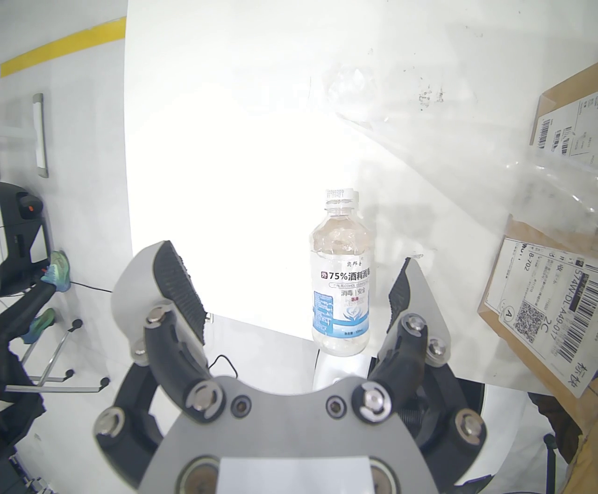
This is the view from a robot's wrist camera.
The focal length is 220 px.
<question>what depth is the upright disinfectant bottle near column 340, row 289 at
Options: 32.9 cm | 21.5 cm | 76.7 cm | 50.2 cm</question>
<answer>21.5 cm</answer>
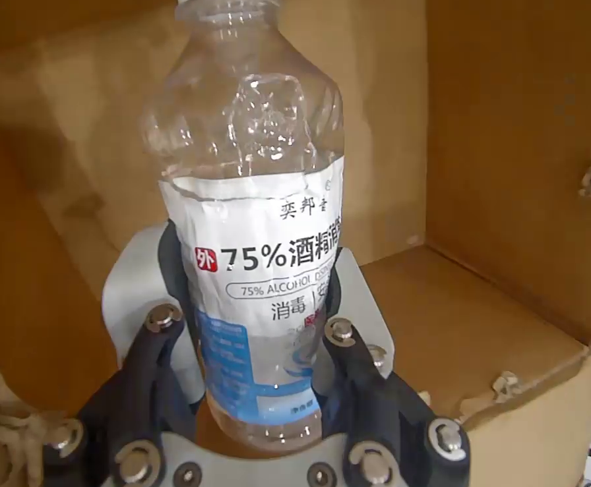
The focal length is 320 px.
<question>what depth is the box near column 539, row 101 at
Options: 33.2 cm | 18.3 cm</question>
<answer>18.3 cm</answer>
